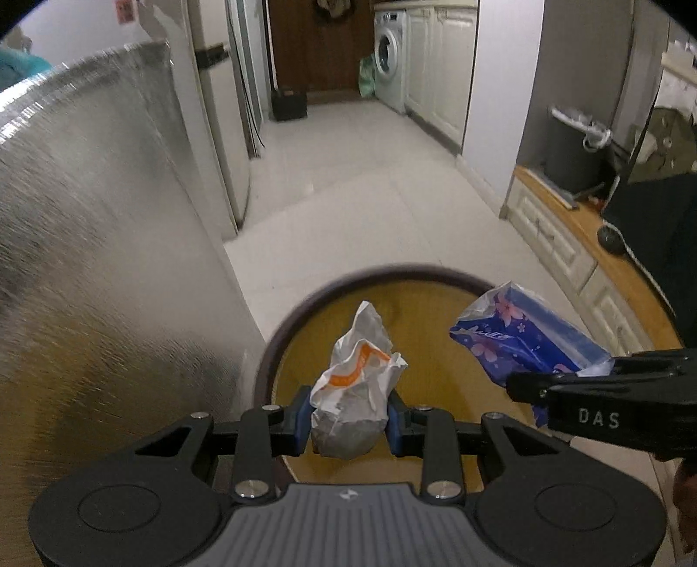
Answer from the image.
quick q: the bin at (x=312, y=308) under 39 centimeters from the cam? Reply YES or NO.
YES

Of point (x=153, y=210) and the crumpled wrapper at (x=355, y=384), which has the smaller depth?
the crumpled wrapper at (x=355, y=384)

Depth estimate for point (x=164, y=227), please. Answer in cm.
25.7 centimeters

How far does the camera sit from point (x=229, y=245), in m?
1.109 meters

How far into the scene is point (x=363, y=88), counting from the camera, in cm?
229.3 centimeters

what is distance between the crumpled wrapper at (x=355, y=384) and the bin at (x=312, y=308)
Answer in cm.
16.1 centimeters

